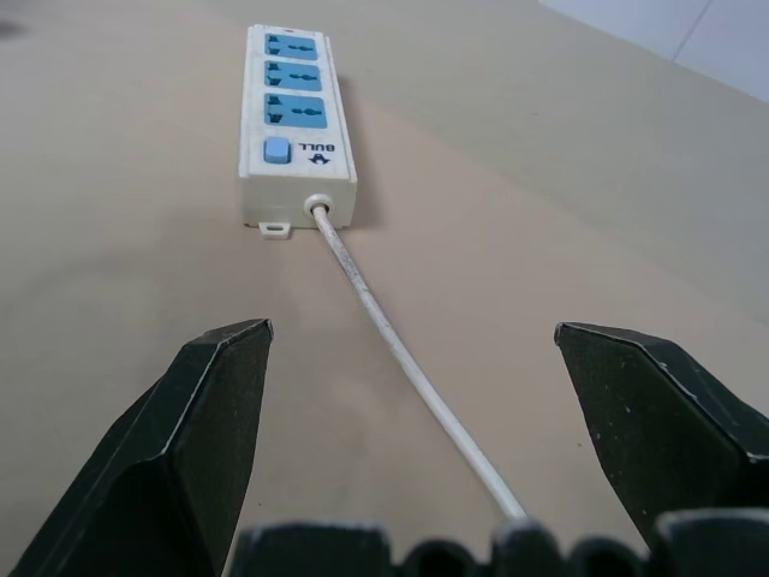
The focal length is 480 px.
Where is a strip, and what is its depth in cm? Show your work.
Position in the image: (294, 114)
Opposite edges: (240, 126), (345, 126)
Span in pixels = 345 − 240 = 105 px
Physical span ≈ 5.4 cm
Depth = focal length × physical span / span in pixels = 480 × 5.4 / 105 = 24.7 cm
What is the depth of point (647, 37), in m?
0.54
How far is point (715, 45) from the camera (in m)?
0.51
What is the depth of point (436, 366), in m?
0.20
